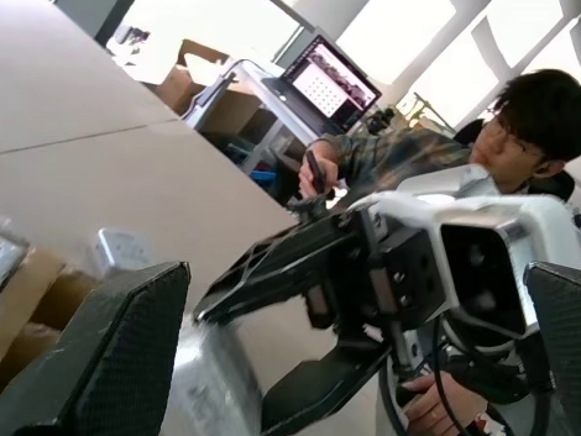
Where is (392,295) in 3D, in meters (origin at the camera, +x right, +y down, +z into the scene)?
(0.039, 0.029, 0.184)

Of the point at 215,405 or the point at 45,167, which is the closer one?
the point at 215,405

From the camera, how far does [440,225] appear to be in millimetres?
188

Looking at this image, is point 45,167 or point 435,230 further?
point 45,167

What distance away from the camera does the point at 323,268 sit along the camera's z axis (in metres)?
0.191

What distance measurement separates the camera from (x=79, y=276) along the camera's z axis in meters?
0.284

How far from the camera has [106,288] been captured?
0.083 meters

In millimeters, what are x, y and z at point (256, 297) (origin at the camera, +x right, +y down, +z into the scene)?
(-12, 28, 174)

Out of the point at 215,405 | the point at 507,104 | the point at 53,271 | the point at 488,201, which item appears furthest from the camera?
the point at 507,104

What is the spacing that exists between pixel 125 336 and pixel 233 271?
11.5cm

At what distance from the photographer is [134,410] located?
0.072 metres

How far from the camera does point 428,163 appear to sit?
1.144m

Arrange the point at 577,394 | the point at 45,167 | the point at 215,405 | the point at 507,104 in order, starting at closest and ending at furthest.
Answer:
1. the point at 577,394
2. the point at 215,405
3. the point at 45,167
4. the point at 507,104

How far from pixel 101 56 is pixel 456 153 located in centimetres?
78.4

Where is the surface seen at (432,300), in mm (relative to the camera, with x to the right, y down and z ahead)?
(56, 32, 189)

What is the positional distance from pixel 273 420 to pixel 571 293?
0.374ft

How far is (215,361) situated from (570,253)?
0.123 m

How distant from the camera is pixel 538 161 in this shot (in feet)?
3.378

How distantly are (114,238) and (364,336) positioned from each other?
242mm

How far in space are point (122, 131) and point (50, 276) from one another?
0.324 meters

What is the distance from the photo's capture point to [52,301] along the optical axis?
0.272m

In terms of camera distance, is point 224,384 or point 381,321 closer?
point 224,384

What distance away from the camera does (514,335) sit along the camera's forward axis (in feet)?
0.575
